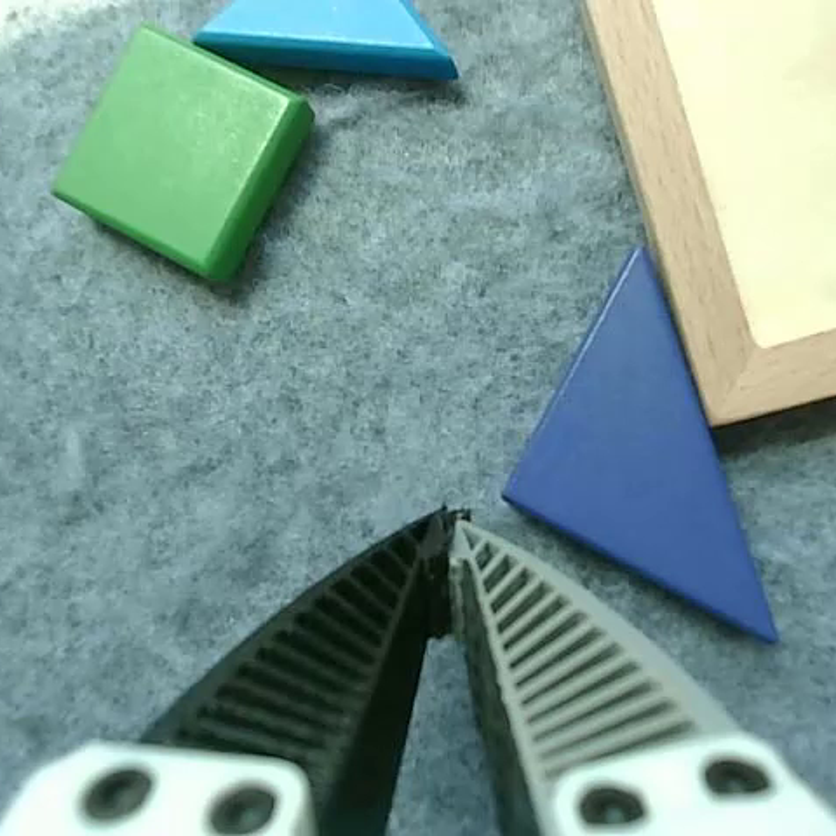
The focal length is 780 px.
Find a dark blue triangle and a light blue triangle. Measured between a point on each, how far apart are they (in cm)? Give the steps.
Dark blue triangle: pixel (633, 453), depth ≈ 12.4 cm
Light blue triangle: pixel (333, 35), depth ≈ 13.5 cm
Gap across the image ≈ 8.6 cm
Depth gap = 13.5 - 12.4 = 1.1 cm
Straight-line distance = √(gap across the image² + depth gap²) = √(8.6² + 1.1²) = 8.7 cm
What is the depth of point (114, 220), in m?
0.138
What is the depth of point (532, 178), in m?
0.138
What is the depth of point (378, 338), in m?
0.140
